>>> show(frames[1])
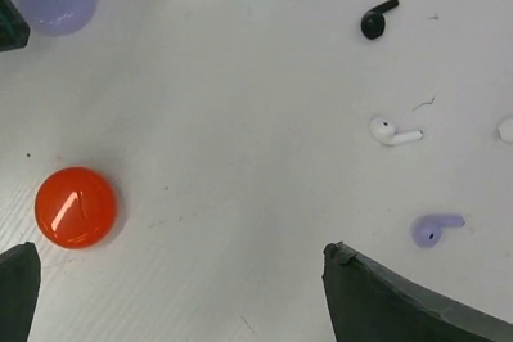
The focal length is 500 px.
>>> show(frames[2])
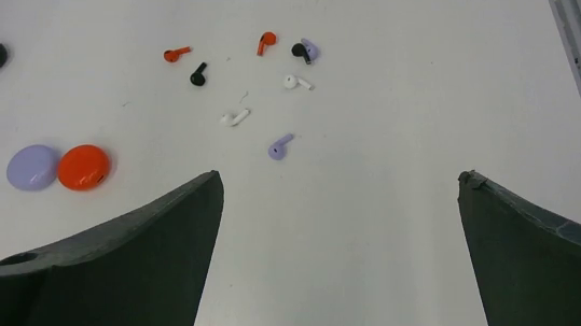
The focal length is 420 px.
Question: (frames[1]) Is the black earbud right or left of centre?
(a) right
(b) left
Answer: a

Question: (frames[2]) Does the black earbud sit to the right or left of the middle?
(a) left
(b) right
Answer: a

